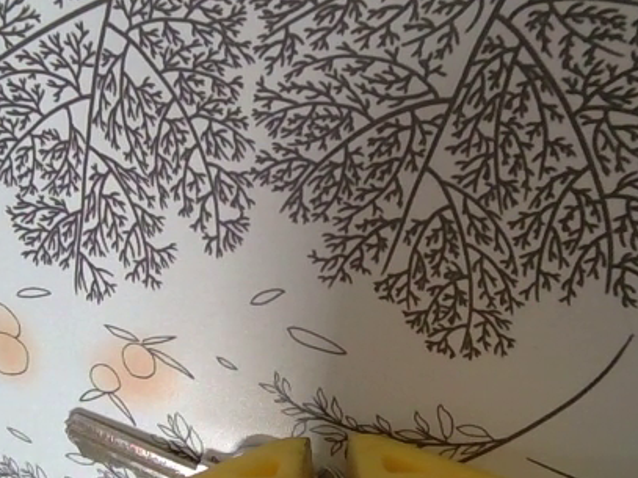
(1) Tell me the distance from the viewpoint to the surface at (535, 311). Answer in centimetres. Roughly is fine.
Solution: Approximately 8 cm.
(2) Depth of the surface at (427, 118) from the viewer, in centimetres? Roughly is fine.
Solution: About 8 cm from the camera.
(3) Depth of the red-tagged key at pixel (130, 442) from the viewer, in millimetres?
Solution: 110 mm from the camera.
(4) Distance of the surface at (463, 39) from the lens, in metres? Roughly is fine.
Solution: Approximately 0.07 m.
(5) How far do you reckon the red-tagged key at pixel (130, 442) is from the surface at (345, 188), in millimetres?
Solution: roughly 64 mm
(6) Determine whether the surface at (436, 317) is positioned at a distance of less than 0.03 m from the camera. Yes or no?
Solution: no
